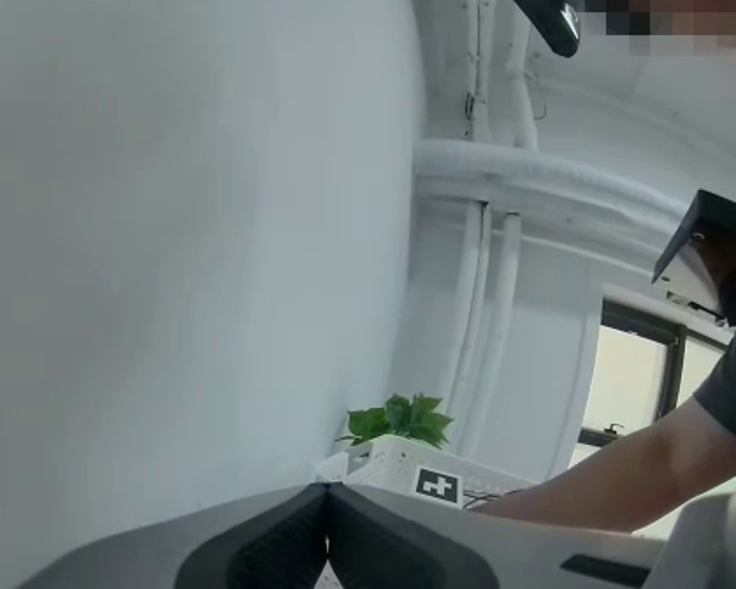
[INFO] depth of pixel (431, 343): 57.7 in
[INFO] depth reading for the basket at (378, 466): 16.7 in
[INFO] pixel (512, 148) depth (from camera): 41.6 in
